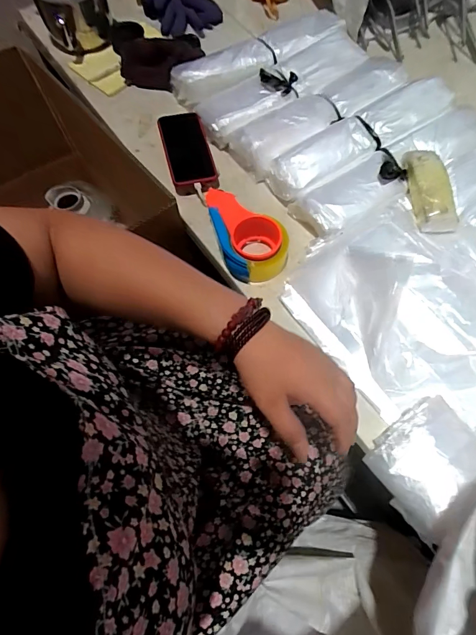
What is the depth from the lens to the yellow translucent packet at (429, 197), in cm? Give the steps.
Edges: (422, 150), (438, 233)
Actual size across the line of sight ≈ 14.7 cm
Size in the image = √((438 - 422)² + (233 - 150)²) = 85 px
Focal length ≈ 380 px
Distance = focal length · actual size / size in the image = 380 · 14.7 / 85 = 65.7 cm
